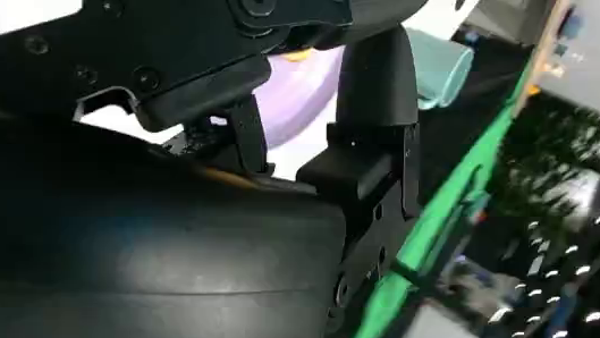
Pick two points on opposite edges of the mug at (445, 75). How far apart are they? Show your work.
Actual size ≈ 8.5 cm
Opposite edges: (439, 39), (450, 104)
Apparent size = √((450 − 439)² + (104 − 39)²) = 66 px
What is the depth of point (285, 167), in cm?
46.8
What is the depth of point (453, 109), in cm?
108.8
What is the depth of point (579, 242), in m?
4.607
